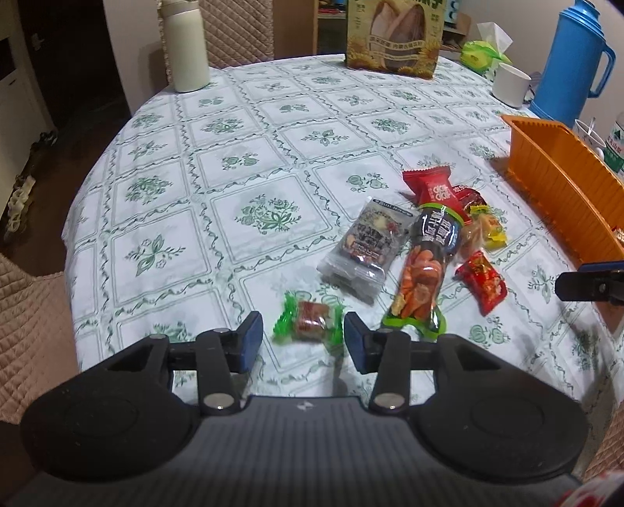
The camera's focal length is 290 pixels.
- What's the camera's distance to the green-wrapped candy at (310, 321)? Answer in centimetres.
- Along the camera's viewing axis, the green-wrapped candy at (310, 321) is 17.3 centimetres out.
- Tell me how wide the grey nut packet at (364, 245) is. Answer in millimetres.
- The grey nut packet at (364, 245) measures 39 millimetres across.
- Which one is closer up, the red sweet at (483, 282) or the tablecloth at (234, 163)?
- Comparing the red sweet at (483, 282) and the tablecloth at (234, 163), the smaller distance from the camera belongs to the red sweet.
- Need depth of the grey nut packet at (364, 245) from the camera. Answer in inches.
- In this image, the depth of the grey nut packet at (364, 245) is roughly 7.9 inches.
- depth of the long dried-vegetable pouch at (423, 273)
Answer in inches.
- The distance from the camera to the long dried-vegetable pouch at (423, 273) is 7.1 inches.
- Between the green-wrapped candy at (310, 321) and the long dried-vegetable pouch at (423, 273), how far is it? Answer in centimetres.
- Measured in 3D, the distance from the long dried-vegetable pouch at (423, 273) to the green-wrapped candy at (310, 321) is 8.1 centimetres.
